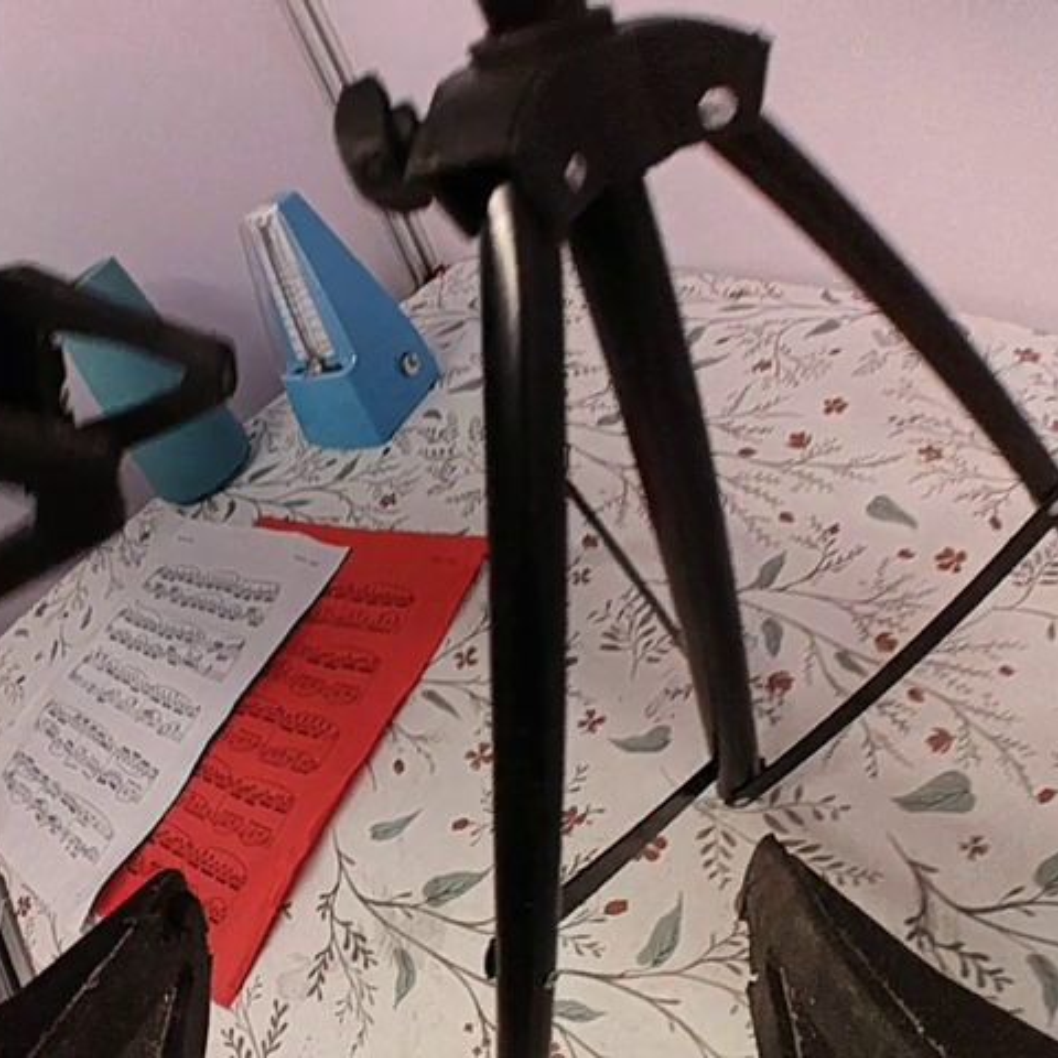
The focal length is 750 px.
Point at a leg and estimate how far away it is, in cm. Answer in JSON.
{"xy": [523, 331], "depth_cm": 10.8}
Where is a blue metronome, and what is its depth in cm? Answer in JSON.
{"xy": [362, 369], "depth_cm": 56.0}
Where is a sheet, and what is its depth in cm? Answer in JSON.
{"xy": [102, 750], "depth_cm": 43.6}
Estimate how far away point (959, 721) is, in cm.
25.8
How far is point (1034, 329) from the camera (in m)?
0.400
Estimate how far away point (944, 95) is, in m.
0.357
